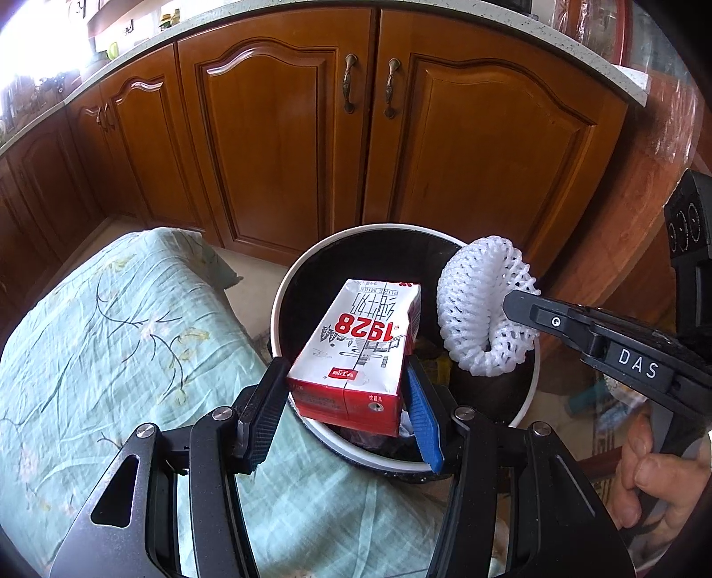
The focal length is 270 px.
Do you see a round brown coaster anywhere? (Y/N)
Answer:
N
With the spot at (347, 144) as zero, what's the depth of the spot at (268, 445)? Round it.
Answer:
roughly -39 centimetres
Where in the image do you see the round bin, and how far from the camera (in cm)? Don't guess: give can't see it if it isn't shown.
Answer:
(527, 402), 14 centimetres
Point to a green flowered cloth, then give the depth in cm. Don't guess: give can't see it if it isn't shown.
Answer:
(111, 355), 18 centimetres
